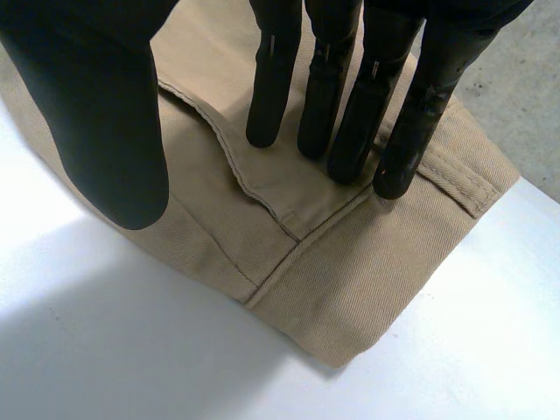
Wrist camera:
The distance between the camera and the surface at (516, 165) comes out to 611 mm.
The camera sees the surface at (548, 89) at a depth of 559 mm.
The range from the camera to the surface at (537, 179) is 600 mm.
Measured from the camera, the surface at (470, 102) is 624 mm away.
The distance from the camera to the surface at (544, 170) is 591 mm.
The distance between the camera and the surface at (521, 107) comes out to 584 mm.
